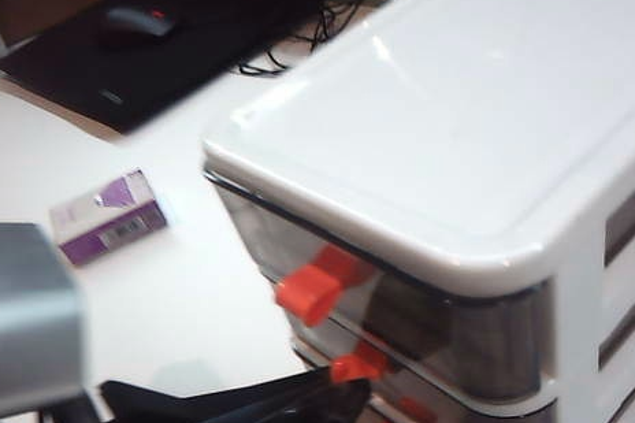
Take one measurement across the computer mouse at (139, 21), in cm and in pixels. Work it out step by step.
Actual size ≈ 4.5 cm
Edge pixels: (139, 6), (139, 44)
Size in pixels = 44 − 6 = 38 px
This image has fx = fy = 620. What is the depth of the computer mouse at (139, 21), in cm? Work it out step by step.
Distance = focal length × actual size ÷ size in pixels = 620 × 4.5 ÷ 38 = 73.4 cm
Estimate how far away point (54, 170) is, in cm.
58.9
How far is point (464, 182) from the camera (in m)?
0.157
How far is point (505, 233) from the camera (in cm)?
14.0
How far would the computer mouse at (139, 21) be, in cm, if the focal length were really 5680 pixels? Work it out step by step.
Distance = focal length × actual size ÷ size in pixels = 5680 × 4.5 ÷ 38 = 672.6 cm
